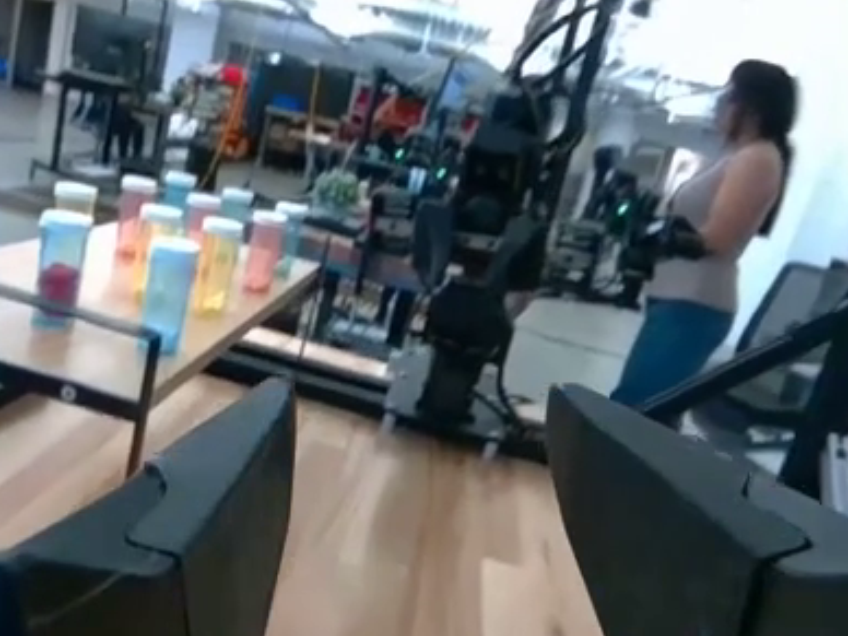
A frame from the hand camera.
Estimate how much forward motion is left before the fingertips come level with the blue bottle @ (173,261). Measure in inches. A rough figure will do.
10in
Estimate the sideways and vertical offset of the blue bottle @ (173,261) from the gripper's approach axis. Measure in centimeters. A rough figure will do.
left 11cm; down 6cm
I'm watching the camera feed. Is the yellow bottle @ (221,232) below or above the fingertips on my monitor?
above
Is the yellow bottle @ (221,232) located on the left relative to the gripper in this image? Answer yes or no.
yes
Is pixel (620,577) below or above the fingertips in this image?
below
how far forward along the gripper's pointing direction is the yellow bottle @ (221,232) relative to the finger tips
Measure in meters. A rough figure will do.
0.35m
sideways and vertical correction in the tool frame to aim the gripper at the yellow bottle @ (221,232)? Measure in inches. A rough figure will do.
left 4in; down 3in
